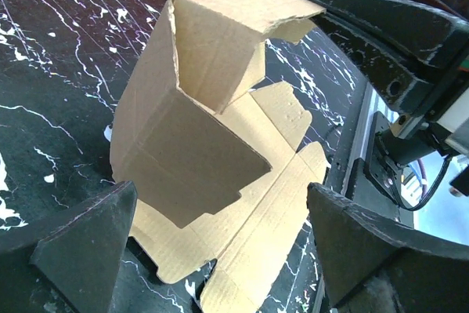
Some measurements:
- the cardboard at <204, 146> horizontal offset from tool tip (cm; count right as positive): -0.6
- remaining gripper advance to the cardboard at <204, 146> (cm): 1.0
